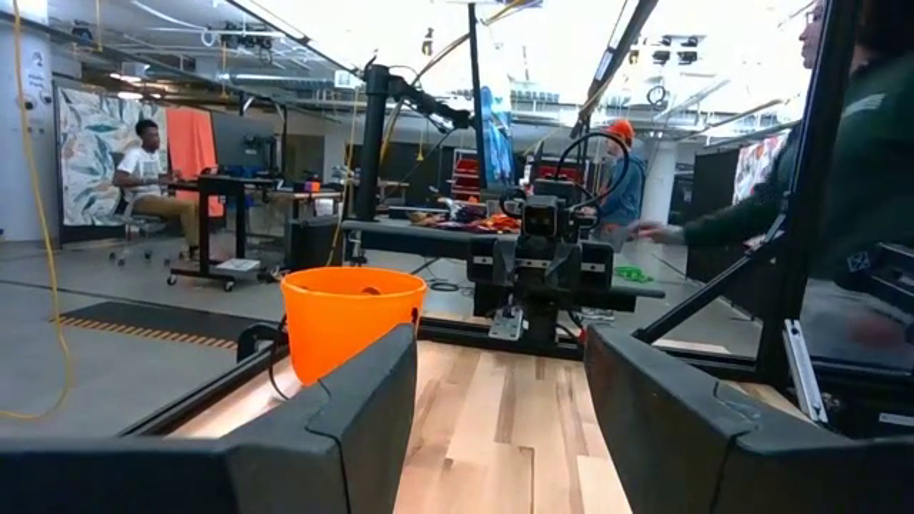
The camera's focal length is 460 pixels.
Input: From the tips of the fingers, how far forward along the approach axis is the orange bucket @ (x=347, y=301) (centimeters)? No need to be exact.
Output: 37 cm
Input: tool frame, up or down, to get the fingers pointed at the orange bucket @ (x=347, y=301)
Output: down
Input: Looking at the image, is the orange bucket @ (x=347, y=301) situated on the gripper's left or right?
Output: left
